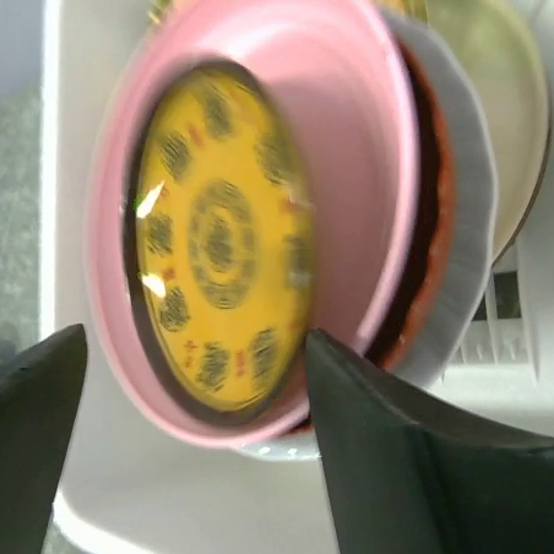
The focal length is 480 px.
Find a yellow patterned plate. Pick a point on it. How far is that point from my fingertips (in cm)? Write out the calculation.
Where the fingertips would meet: pixel (191, 339), depth ~ 14.9 cm
Yellow patterned plate: pixel (228, 189), depth ~ 21.6 cm
Ahead = object depth - fingertip depth = 21.6 - 14.9 = 6.7 cm
Right of the fingertips ~ 1.4 cm
Down from the fingertips ~ -5.9 cm
Distance = sqrt(ahead**2 + right**2 + down**2) = sqrt(6.7**2 + 1.4**2 + (-5.9)**2) = 9.0 cm
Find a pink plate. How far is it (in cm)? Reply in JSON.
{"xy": [318, 45], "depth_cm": 17.4}
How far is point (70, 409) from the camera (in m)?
0.14
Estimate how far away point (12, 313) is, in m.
0.68
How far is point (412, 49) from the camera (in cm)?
14.9
